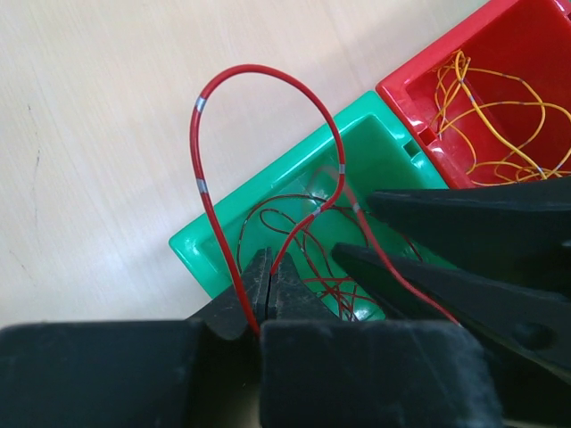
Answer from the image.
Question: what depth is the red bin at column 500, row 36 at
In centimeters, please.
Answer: 20.8 cm

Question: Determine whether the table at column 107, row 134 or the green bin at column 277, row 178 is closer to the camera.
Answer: the green bin

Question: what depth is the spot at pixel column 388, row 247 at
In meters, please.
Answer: 0.232 m

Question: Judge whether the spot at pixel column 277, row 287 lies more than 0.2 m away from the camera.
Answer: no

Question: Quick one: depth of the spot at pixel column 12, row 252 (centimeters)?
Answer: 20.8 cm

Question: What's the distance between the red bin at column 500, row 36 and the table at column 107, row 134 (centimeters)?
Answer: 24.9 cm

